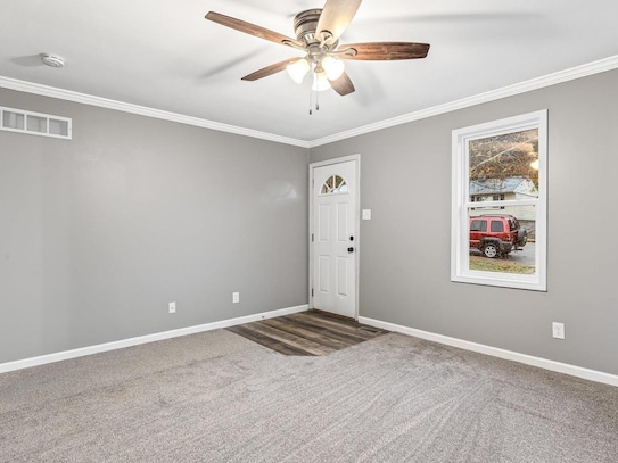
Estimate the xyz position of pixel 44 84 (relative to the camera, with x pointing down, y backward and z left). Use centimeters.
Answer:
(-131, -335, 236)

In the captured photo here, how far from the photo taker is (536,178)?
3356 millimetres

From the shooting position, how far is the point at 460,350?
3670mm

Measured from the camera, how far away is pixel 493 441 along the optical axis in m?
2.13

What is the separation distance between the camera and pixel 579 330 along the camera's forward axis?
3.01m

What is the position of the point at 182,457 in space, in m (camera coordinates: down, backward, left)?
(1.23, -2.01, 0.68)

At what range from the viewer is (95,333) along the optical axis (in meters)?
3.70

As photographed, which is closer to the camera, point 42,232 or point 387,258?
point 42,232

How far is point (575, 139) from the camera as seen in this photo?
3.04 metres

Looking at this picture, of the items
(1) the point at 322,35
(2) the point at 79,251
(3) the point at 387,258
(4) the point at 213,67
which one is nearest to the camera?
(1) the point at 322,35

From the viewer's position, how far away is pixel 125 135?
12.8 feet

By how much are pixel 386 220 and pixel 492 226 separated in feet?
3.94

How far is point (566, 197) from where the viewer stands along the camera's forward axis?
3080 millimetres

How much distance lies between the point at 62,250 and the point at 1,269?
1.50ft

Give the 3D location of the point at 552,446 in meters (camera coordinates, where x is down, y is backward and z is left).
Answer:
(1.22, -2.07, -1.38)

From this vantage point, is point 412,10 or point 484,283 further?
point 484,283

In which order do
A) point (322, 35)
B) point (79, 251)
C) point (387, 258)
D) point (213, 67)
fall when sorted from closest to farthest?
point (322, 35), point (213, 67), point (79, 251), point (387, 258)

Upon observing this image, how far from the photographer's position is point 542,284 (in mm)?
3217

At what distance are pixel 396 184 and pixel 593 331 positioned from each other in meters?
2.34

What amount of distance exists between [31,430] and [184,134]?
123 inches

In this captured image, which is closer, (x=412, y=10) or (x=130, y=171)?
(x=412, y=10)

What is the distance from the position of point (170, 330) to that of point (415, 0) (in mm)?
3888

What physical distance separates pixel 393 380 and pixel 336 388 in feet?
1.60
